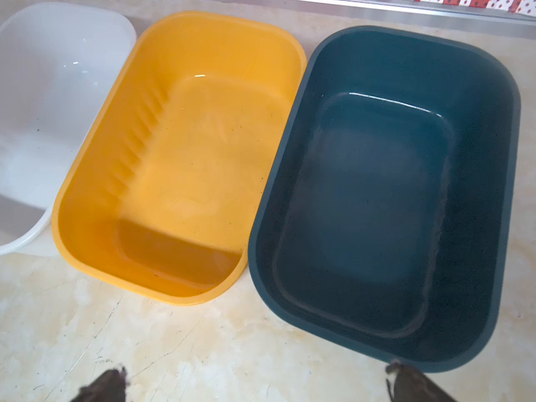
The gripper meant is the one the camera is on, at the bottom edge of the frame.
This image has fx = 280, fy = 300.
Input: For a straight-on approach to the blue box near column 486, row 128, what lateral and vertical repositioning does the gripper need first, in m? Tell me briefly.
Output: Slide 0.199 metres to the right and 0.055 metres up.
Input: After a 0.09 metres push forward along its pointing axis, is the end effector still shy of the blue box near column 486, row 128? Write 1 for yes and 0 for no.
Output: 1
